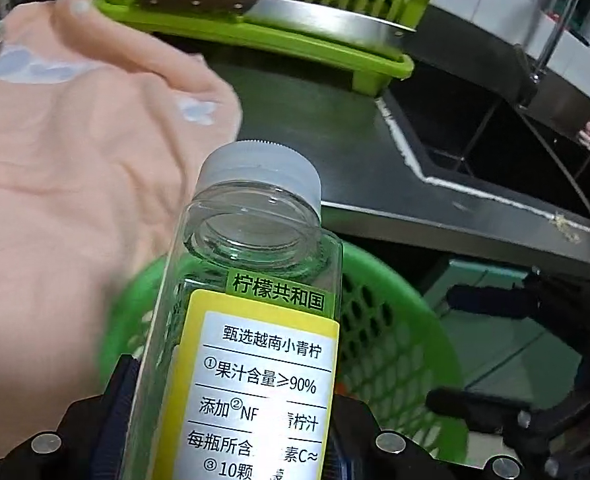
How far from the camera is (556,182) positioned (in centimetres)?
64.4

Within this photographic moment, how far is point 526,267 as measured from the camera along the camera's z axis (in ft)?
1.455

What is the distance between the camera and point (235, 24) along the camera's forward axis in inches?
15.65

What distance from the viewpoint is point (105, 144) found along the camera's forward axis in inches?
11.07

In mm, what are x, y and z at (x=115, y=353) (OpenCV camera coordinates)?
(-107, 69, 223)

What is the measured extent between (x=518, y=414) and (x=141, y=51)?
0.419 meters

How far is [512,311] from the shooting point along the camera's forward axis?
0.747ft

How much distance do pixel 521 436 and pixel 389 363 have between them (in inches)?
8.31

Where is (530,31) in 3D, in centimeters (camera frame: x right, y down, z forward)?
(56.4, -47.3, 73.3)

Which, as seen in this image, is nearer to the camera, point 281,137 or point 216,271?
point 216,271

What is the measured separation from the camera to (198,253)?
0.100 meters

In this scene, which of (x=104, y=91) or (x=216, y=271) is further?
(x=104, y=91)

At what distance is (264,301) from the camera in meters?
0.093

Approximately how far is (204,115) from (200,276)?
0.955 ft

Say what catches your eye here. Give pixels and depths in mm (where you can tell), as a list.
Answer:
- empty clear plastic bottle (249, 364)
- sink (513, 152): 759 mm
- green perforated basket (401, 357): 344 mm

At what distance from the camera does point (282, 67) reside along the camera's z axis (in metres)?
0.494

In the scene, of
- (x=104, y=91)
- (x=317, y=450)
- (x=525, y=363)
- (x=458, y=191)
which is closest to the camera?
(x=317, y=450)

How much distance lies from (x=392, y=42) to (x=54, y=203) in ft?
1.305
